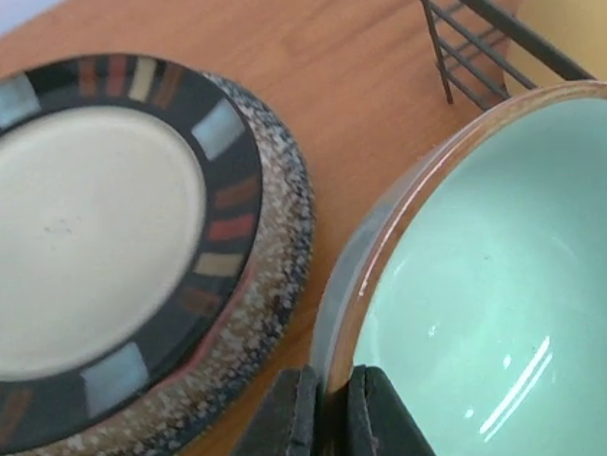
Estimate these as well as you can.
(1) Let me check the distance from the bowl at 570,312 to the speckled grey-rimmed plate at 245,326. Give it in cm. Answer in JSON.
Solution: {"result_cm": 18}
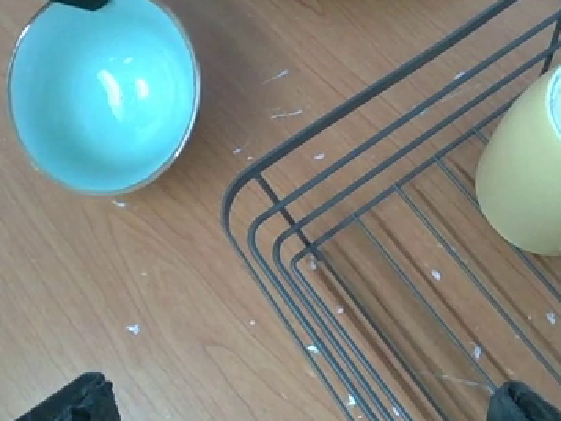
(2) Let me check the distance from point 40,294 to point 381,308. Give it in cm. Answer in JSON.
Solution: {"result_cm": 21}
